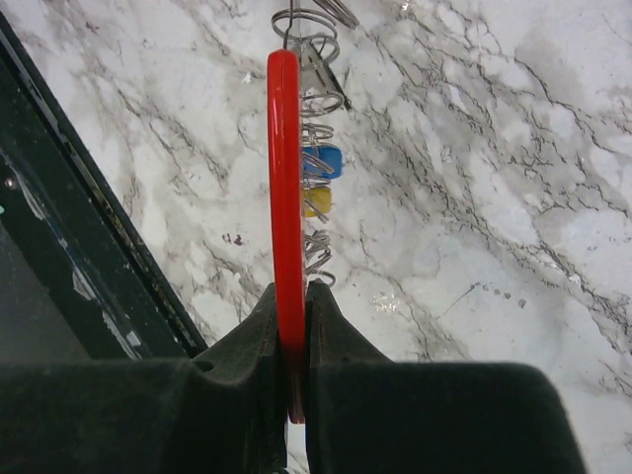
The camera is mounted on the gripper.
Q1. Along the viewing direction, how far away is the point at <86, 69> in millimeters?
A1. 341 mm

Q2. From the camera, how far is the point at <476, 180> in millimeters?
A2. 268 mm

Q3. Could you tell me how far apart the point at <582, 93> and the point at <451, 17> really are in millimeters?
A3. 94 mm

